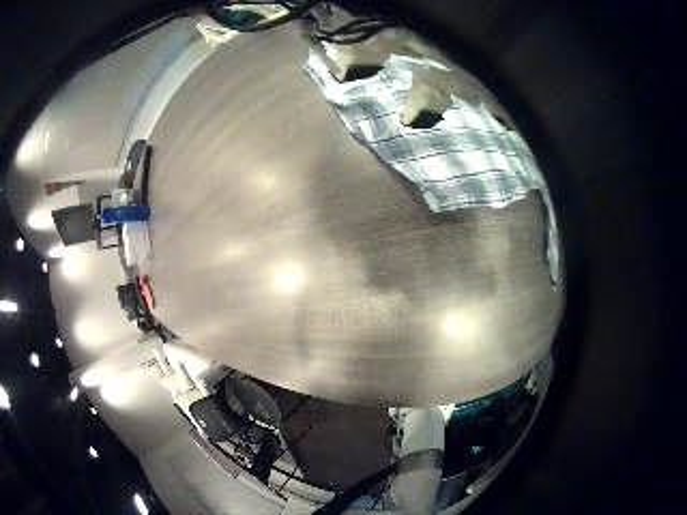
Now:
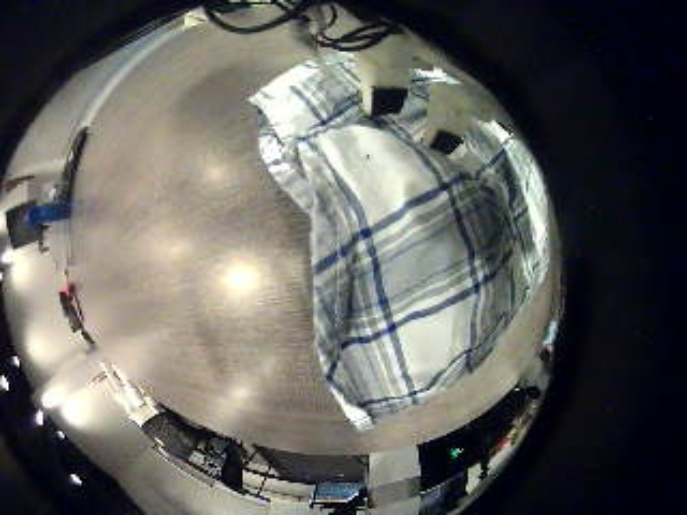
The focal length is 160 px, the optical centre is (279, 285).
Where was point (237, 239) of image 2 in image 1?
[332, 242]
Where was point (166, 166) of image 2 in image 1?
[281, 197]
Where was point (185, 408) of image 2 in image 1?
[262, 367]
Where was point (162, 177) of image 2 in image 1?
[279, 203]
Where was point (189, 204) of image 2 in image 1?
[303, 223]
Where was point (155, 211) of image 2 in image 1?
[275, 224]
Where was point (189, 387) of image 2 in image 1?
[277, 342]
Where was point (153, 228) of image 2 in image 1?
[273, 234]
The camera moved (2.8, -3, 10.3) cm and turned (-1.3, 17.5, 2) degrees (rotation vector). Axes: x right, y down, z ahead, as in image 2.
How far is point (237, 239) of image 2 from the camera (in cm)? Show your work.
Match in image 1: (332, 242)
Lens distortion: small
Without the rotation = (332, 242) rotated by (1.3, -17.5, -2) degrees = (280, 239)
Shift in x = 280 − 237 = 43 px
Pixels from centre = 280 − 279 = 1 px
Depth = (focal length × move right − pixels from centre × move ahead) ÷ shift = (160 × 2.8 − 1 × 10.3) ÷ 43 = (448 − 10.3) ÷ 43 = 437.7 ÷ 43 = 10.2 cm
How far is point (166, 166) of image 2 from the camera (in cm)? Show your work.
Match in image 1: (281, 197)
Lens distortion: too large to triangulate
Depth ≈ 9.3 cm
